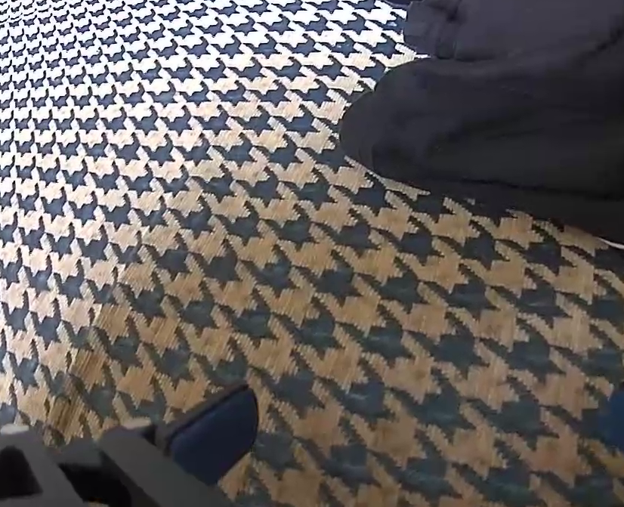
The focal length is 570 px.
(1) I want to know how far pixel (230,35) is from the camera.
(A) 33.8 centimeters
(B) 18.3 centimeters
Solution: A
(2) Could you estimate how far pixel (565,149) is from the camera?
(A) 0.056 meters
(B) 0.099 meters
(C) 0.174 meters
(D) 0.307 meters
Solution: C
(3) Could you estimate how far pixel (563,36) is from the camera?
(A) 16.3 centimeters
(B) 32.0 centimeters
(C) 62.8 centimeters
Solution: A
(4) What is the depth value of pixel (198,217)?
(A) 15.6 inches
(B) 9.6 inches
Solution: B
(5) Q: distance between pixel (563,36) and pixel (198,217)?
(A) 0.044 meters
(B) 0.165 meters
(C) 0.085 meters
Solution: B
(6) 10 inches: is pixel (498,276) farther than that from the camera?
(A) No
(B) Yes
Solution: A
